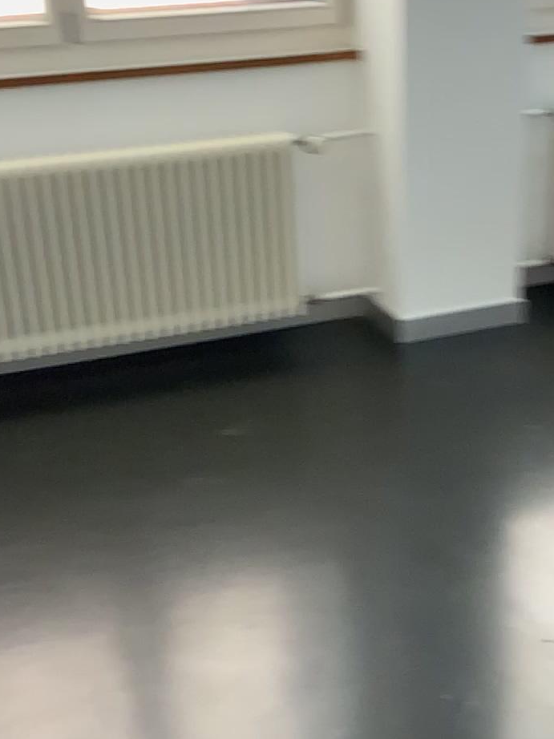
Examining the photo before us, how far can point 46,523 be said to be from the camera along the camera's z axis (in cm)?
323

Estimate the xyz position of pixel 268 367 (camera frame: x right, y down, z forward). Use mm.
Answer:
(-27, -6, 4123)

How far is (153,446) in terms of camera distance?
11.9 feet

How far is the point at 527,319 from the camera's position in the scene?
4461mm

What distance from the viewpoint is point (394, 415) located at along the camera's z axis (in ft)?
12.3

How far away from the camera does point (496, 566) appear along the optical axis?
2.93 metres

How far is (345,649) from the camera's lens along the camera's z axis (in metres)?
2.65

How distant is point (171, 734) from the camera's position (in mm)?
2423

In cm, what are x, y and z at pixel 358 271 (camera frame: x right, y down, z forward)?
(29, -34, 449)

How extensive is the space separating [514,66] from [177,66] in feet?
3.72

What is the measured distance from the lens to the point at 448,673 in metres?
2.56

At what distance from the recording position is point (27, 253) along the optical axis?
3941mm

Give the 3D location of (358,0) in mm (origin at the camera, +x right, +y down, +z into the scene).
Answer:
(264, -1185, 4158)
